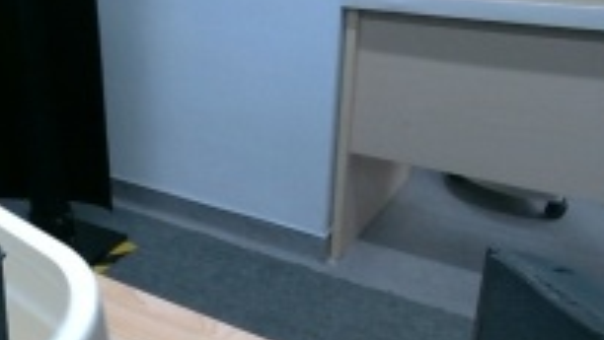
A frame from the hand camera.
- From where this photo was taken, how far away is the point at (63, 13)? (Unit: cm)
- Roughly 147.5cm.
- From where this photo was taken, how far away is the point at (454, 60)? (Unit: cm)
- Roughly 144.7cm.
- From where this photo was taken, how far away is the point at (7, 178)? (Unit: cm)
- Roughly 175.5cm.
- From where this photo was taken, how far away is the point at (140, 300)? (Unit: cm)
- Roughly 62.0cm.
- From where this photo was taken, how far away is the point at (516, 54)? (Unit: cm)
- Roughly 139.1cm.
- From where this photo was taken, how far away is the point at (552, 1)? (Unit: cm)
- Roughly 132.7cm.
